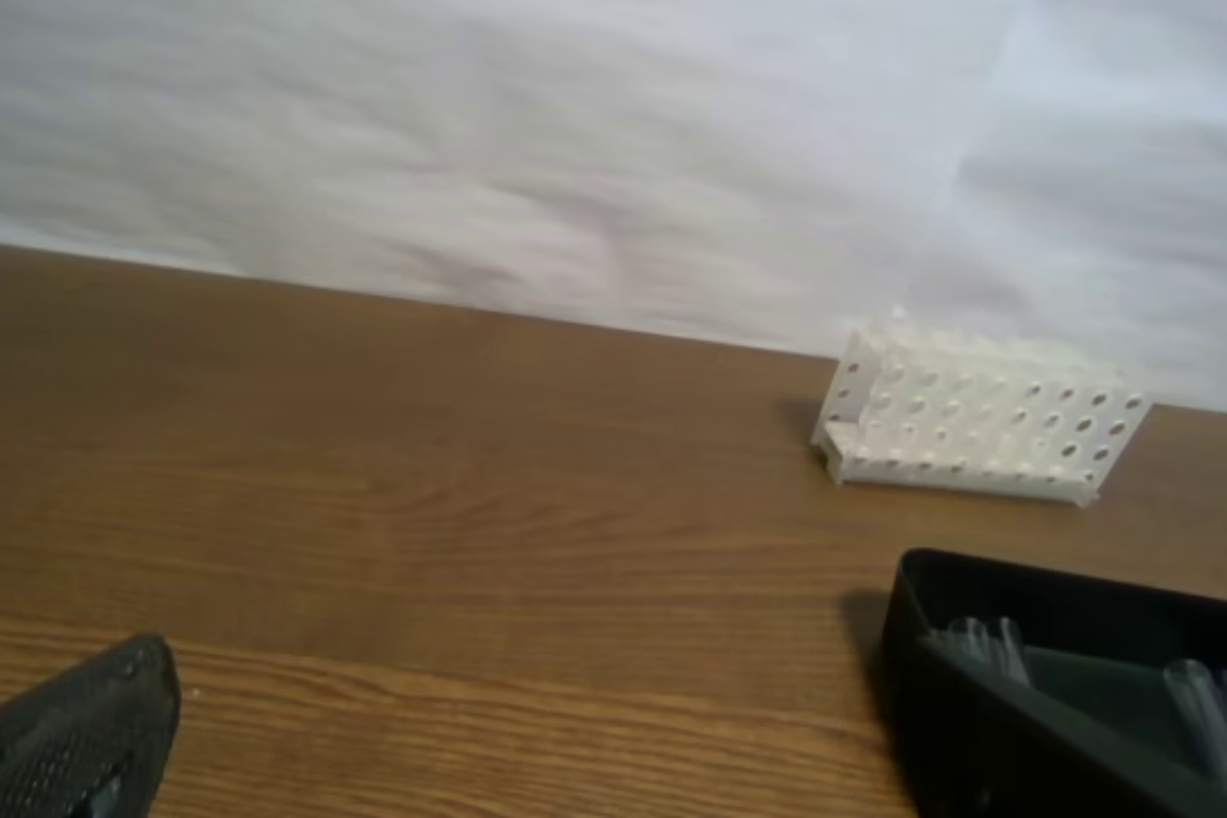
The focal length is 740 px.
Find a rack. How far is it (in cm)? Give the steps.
Location: (978, 410)
Edges: (828, 395), (1135, 429)
Apparent size = sqrt((1135 - 828)**2 + (429 - 395)**2) = 309 px
True size ~ 18.6 cm
Distance from the camera = focal length * true size / apparent size = 740 * 18.6 / 309 = 44.5 cm
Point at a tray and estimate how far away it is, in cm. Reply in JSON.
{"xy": [1091, 685], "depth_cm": 34.2}
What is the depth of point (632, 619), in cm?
34.8
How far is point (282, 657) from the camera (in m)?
0.31
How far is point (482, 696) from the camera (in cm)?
30.2
